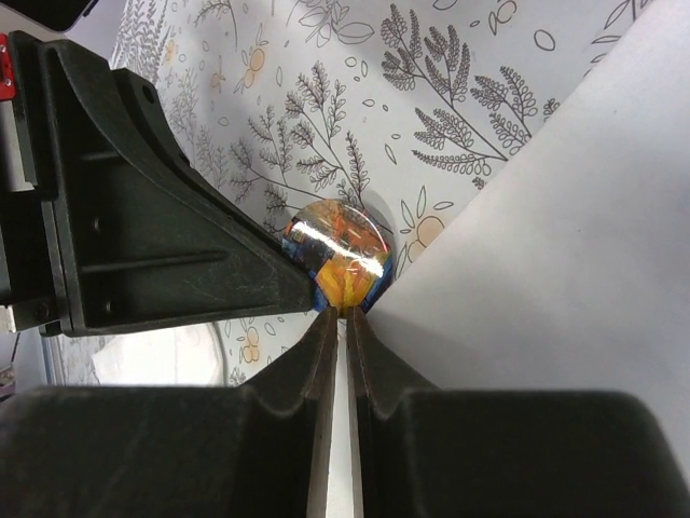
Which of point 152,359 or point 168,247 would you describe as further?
point 152,359

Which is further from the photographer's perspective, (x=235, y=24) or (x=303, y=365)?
(x=235, y=24)

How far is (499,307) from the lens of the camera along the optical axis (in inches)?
4.58

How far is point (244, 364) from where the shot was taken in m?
0.21

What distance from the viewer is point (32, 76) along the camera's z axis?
134mm

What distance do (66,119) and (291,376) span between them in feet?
0.40

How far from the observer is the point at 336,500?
155 mm

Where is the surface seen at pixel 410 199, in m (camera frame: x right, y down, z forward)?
(0.022, -0.022, 0.142)

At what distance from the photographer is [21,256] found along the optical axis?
13.7cm

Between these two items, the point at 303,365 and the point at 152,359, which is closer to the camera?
the point at 303,365

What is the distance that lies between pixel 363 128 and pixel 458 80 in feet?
0.13

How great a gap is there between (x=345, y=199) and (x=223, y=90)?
4.76 inches

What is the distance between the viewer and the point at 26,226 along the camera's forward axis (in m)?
0.14

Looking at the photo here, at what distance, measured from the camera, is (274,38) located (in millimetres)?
202

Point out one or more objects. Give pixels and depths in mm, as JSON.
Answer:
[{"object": "brooch", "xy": [336, 255], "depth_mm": 150}]

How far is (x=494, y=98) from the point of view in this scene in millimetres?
123

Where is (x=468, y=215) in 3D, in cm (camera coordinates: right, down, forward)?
(3.6, -1.4, 12.3)

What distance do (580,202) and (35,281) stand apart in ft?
0.55
